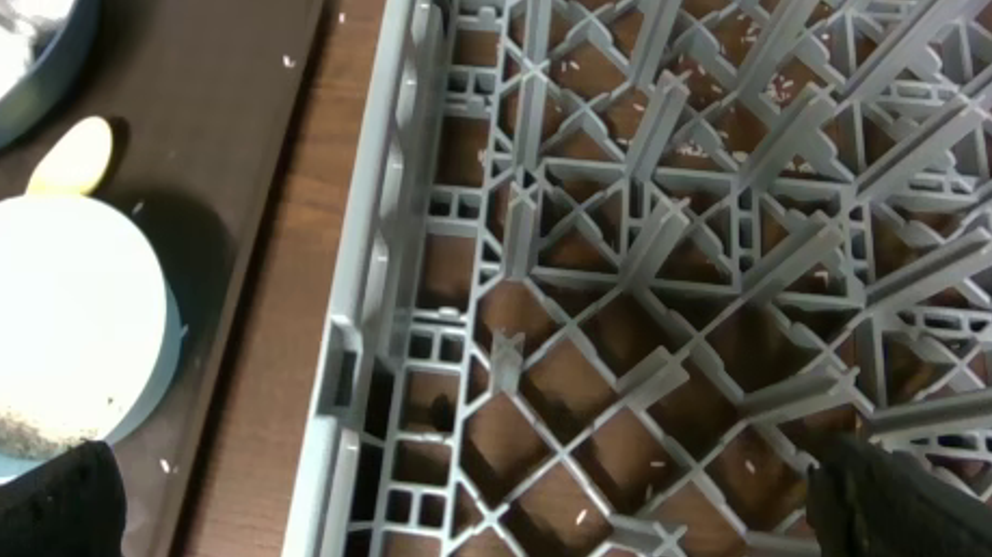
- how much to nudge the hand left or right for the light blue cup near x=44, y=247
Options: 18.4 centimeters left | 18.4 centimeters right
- 18.4 centimeters left
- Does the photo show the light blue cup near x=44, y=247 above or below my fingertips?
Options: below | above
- above
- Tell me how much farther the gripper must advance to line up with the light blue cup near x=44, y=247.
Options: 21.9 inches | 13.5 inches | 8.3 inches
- 8.3 inches
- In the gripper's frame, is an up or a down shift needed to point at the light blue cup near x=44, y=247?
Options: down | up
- down
